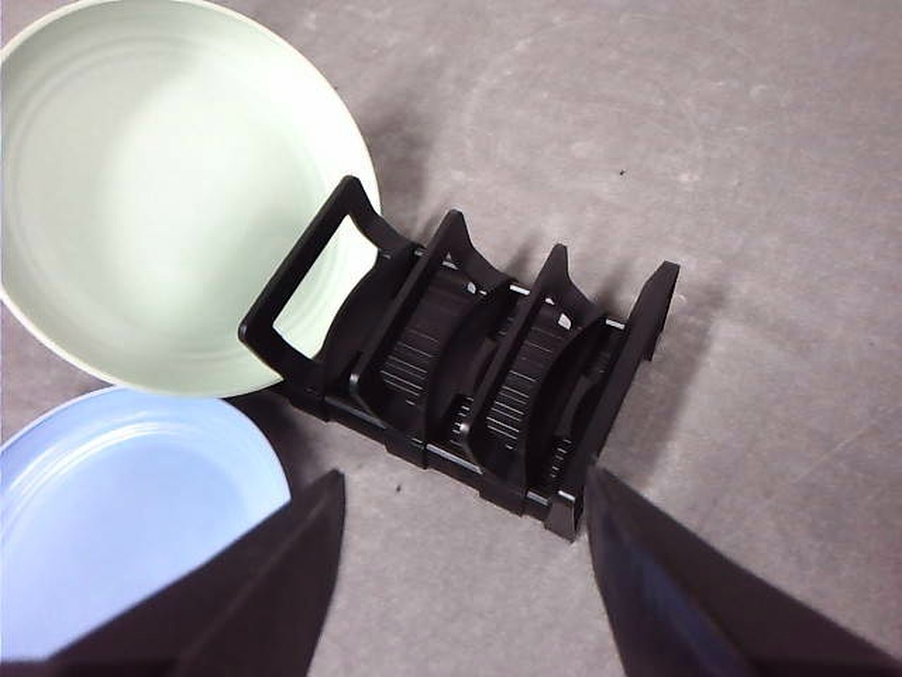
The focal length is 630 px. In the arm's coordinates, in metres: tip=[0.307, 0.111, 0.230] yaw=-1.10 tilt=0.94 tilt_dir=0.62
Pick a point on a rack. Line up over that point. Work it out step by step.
Rack: at (465, 374)
Where the gripper would land: (544, 632)
Offset right in the picture ≈ -0.033 m
Offset up in the picture ≈ 0.123 m
Picture right, in the arm's axes = (cos(yaw), sin(yaw)) = (cos(-1.10), sin(-1.10)) = (0.454, -0.891)
Picture up, in the arm's axes = (-sin(yaw), cos(yaw)) = (0.891, 0.454)
Move = offset right * picture right + offset up * picture up = -0.033 * (0.454, -0.891) + 0.123 * (0.891, 0.454) = (0.095, 0.085) m
New position = tip + move = (0.307, 0.111) + (0.095, 0.085) = (0.402, 0.196) m
Length of the move = sqrt(0.095^2 + 0.085^2) = 0.127 m
Already lined up (within 0.02 m)? 0.127 >= 0.02, so no
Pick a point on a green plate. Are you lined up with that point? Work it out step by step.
Green plate: at (155, 191)
Where the gripper would land: (544, 632)
Offset right in the picture ≈ -0.178 m
Offset up in the picture ≈ 0.194 m
Picture right, in the arm's axes = (cos(yaw), sin(yaw)) = (cos(-1.10), sin(-1.10)) = (0.454, -0.891)
Picture up, in the arm's axes = (-sin(yaw), cos(yaw)) = (0.891, 0.454)
Move = offset right * picture right + offset up * picture up = -0.178 * (0.454, -0.891) + 0.194 * (0.891, 0.454) = (0.092, 0.247) m
New position = tip + move = (0.307, 0.111) + (0.092, 0.247) = (0.399, 0.358) m
Length of the move = sqrt(0.092^2 + 0.247^2) = 0.264 m
Lined up (within 0.02 m)? 0.264 >= 0.02, so no
